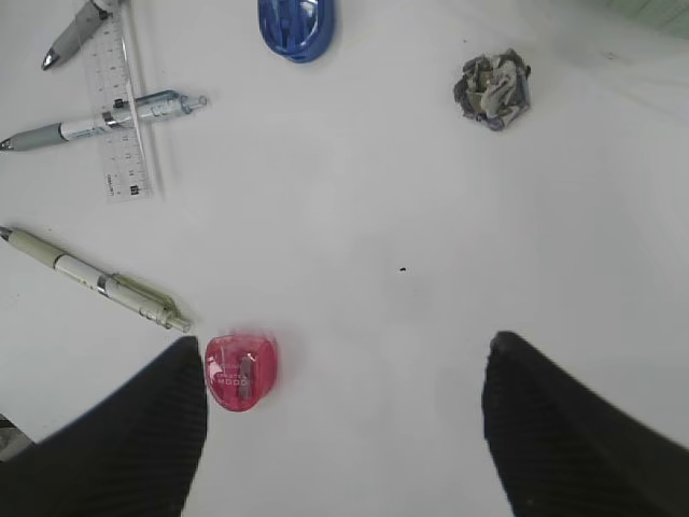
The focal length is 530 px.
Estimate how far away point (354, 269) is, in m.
0.286
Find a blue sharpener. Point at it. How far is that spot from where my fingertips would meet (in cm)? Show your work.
Where the fingertips would meet: pixel (341, 349), depth ≈ 12.1 cm
Blue sharpener: pixel (297, 27), depth ≈ 26.4 cm
Ahead = object depth − fingertip depth = 26.4 − 12.1 = 14.3 cm
Right of the fingertips ≈ -2.3 cm
Down from the fingertips ≈ -13.0 cm
Total distance = √(ahead² + right² + down²) = √(14.3² + (-2.3)² + (-13.0)²) = 19.5 cm
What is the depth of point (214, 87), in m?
0.298
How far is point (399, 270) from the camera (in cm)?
27.9
